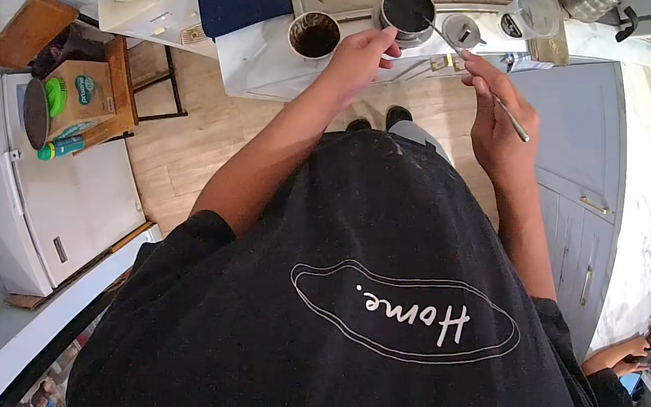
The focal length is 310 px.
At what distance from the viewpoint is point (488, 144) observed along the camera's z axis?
27.9cm

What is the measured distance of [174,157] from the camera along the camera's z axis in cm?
145.0

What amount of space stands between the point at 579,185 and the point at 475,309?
0.938 meters

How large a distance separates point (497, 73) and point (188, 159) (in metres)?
1.471

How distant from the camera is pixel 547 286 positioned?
30.3cm

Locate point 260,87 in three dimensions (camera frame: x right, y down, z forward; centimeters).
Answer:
(-11.7, -21.3, 53.0)

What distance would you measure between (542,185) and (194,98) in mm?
1563

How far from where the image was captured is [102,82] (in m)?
0.857

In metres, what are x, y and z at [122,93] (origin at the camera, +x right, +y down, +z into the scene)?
(-0.735, -0.412, 0.897)

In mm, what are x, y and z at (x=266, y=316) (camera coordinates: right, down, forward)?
(-55, 105, 274)

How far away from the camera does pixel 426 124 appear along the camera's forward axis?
4.474 feet

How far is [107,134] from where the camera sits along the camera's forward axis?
1.011 m

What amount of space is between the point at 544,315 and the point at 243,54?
619 millimetres

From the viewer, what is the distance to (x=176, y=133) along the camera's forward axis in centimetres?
142.5

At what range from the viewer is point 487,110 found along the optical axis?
0.263 metres

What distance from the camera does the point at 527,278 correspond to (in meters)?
0.297

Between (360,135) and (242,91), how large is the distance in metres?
0.277
